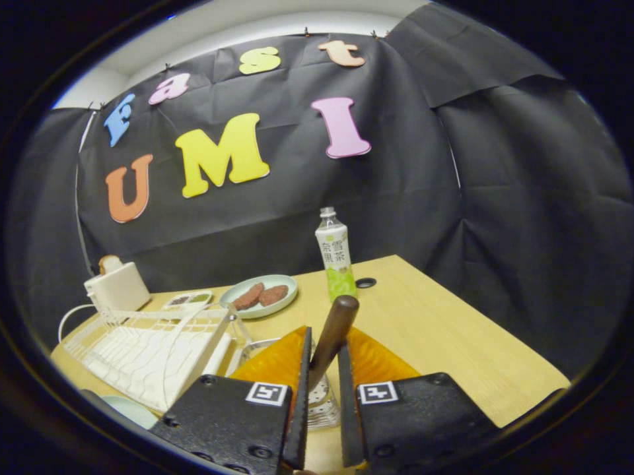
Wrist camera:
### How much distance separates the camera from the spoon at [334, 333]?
Close to 0.100 m.

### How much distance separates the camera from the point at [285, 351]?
Close to 0.105 m.

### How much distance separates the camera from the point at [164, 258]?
Close to 0.689 m.

